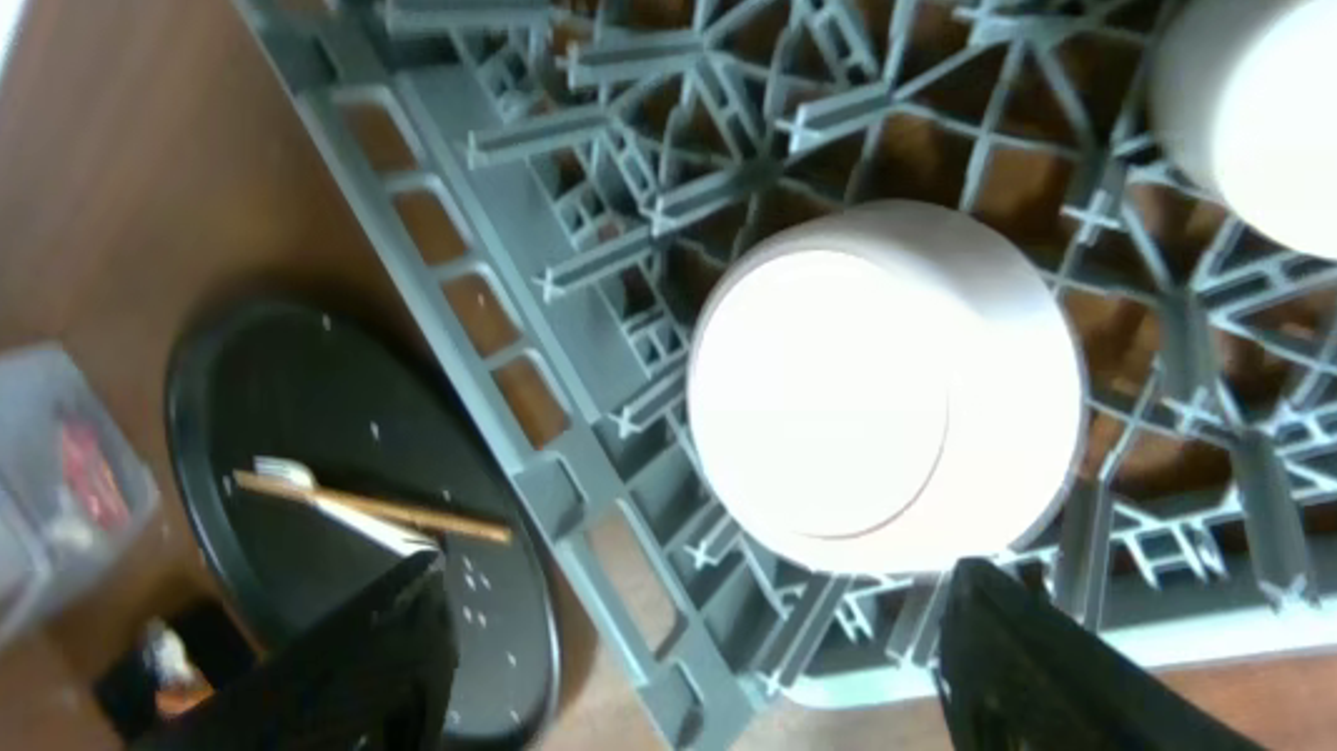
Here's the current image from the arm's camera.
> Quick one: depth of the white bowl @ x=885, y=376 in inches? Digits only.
8.9
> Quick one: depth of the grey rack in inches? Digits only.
13.7
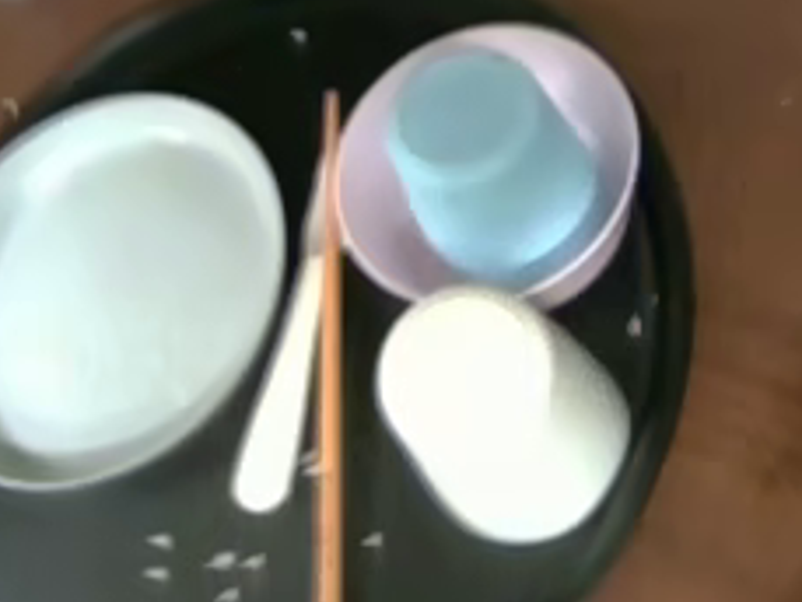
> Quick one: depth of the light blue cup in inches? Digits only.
15.3
